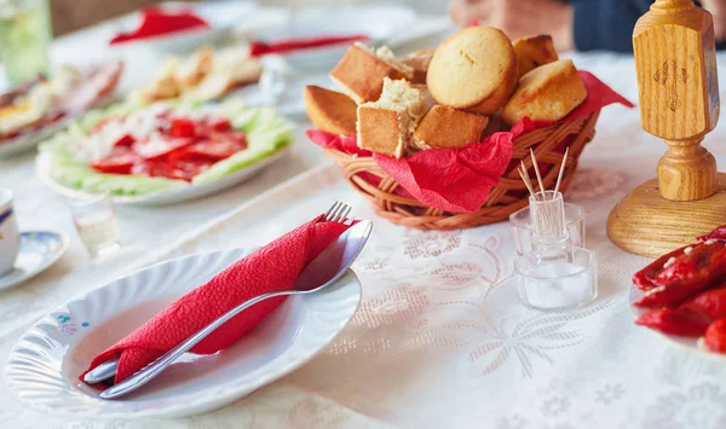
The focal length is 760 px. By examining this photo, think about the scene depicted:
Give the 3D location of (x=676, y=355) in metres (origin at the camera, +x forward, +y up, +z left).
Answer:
(0.63, -0.12, -0.26)

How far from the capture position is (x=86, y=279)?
1040 millimetres

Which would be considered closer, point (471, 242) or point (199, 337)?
point (199, 337)

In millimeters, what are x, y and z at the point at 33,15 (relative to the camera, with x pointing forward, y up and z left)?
(2008, 526, 869)

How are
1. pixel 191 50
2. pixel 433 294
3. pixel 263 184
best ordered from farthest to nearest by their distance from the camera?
pixel 191 50, pixel 263 184, pixel 433 294

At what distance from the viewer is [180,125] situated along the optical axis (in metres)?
1.36

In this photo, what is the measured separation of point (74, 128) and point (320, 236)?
0.95 metres

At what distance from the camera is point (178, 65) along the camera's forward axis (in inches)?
72.7

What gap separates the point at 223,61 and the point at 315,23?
25 centimetres

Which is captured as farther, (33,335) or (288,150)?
(288,150)

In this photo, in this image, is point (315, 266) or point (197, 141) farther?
point (197, 141)

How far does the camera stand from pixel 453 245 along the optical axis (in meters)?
0.92

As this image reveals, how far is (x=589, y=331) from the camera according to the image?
690mm

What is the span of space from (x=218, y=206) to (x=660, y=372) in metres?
0.77

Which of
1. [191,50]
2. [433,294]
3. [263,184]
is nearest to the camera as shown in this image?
[433,294]

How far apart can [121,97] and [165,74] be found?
22cm

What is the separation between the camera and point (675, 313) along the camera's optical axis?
58 cm

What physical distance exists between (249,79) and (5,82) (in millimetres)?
957

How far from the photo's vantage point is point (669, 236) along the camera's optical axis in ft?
2.55

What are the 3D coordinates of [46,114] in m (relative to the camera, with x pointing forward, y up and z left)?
(1.74, 0.23, 0.72)

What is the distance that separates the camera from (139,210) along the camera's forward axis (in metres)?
1.24

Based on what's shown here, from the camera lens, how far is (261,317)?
75 centimetres

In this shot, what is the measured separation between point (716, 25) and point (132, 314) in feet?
3.88
